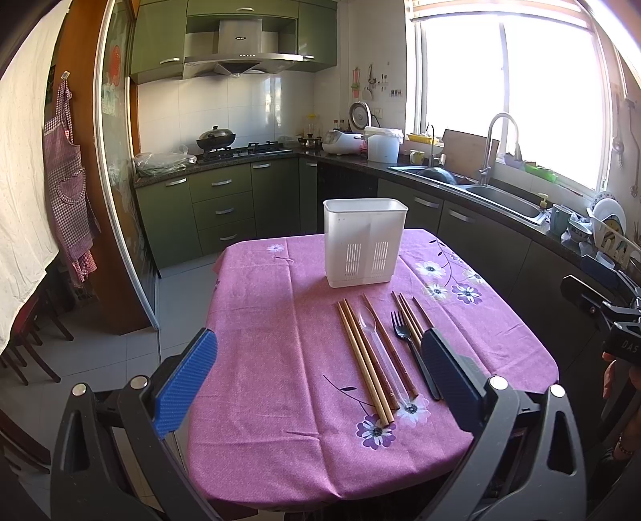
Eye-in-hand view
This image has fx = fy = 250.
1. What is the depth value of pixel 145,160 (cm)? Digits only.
131.2
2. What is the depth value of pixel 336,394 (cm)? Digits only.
28.1
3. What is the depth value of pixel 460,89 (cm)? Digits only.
112.4
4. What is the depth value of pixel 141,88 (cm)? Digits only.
126.5
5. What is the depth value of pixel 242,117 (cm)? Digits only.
190.4
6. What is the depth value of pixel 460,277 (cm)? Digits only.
49.4
